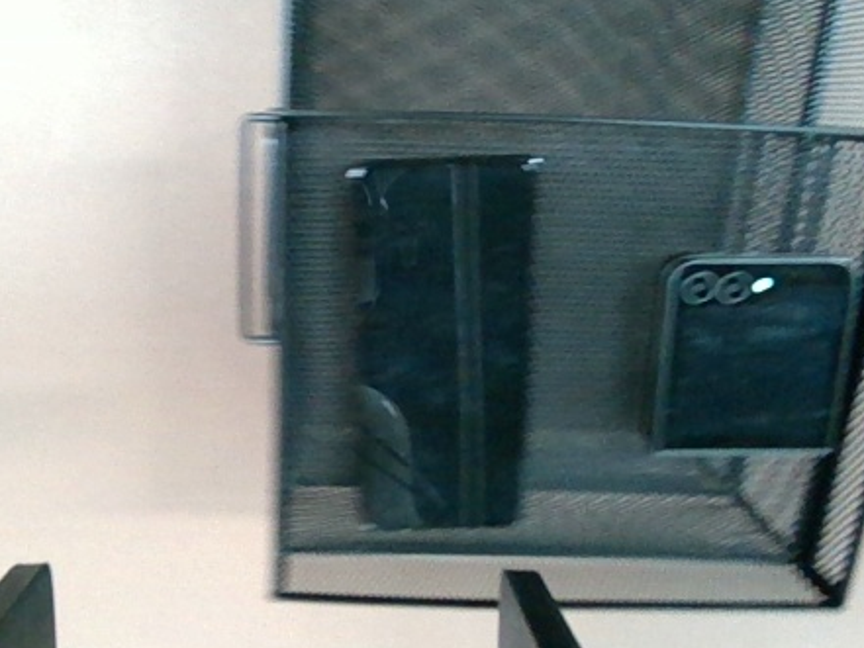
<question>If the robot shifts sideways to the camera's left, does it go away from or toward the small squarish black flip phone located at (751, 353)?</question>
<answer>away from</answer>
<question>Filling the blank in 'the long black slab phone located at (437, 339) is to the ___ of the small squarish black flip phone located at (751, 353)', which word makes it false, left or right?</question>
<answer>right</answer>
